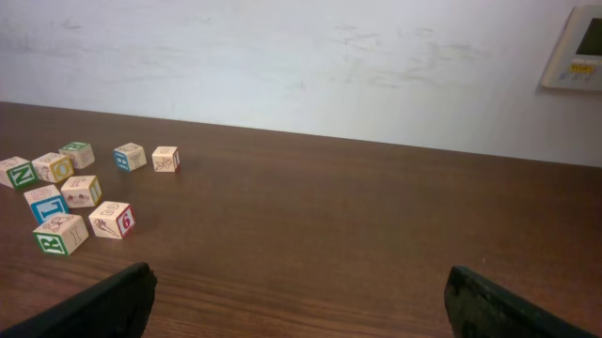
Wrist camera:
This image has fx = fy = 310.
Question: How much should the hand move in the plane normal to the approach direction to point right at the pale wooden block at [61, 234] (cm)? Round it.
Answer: Left 24 cm, then down 11 cm.

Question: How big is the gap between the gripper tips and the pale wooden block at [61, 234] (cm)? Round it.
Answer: About 31 cm.

